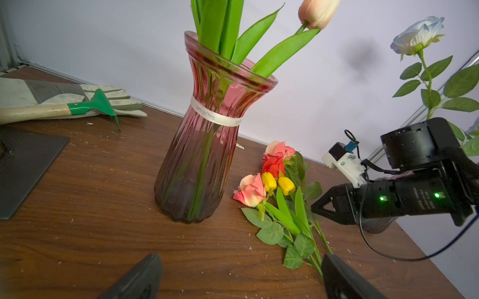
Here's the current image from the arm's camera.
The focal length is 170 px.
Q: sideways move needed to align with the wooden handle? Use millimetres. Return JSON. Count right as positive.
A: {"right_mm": -314}
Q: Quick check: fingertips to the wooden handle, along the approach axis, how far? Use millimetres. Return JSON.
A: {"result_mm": 208}
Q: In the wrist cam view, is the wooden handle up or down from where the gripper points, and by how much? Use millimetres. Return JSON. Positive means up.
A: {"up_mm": 34}
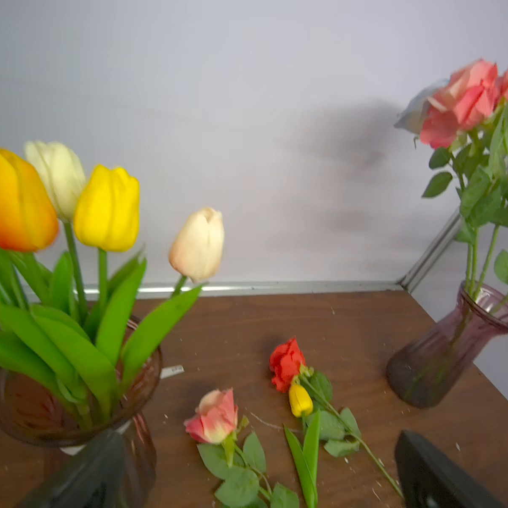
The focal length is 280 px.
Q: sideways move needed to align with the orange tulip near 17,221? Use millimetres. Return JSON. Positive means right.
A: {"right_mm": -111}
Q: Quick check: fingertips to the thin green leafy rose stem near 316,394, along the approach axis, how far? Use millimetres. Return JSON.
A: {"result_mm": 272}
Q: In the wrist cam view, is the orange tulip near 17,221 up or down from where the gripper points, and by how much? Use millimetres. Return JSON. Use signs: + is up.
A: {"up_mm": 49}
